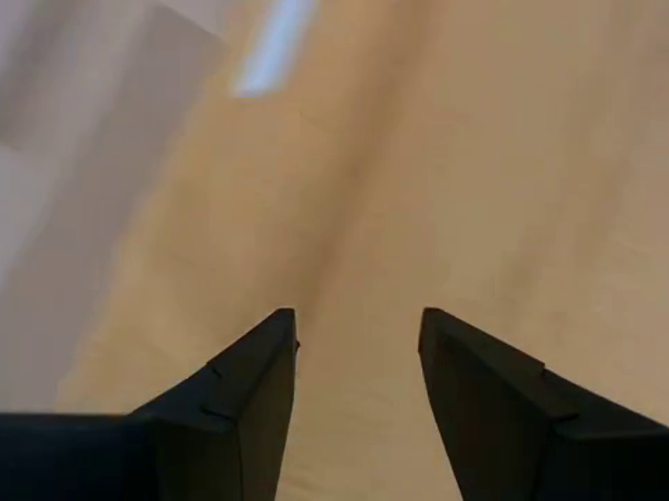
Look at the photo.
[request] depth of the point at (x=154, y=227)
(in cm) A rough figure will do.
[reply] 18 cm
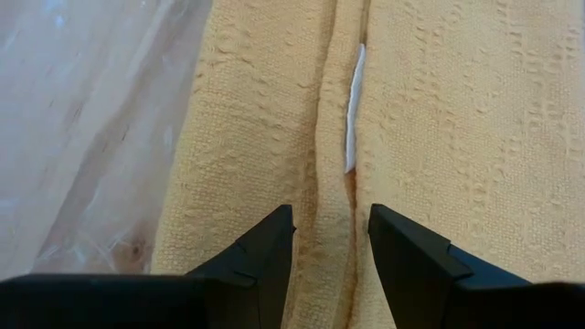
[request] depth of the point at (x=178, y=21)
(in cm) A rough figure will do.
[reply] 13 cm
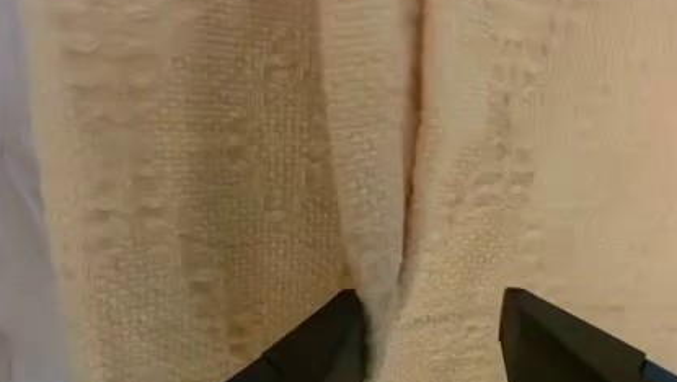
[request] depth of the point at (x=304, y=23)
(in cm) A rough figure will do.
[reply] 11 cm
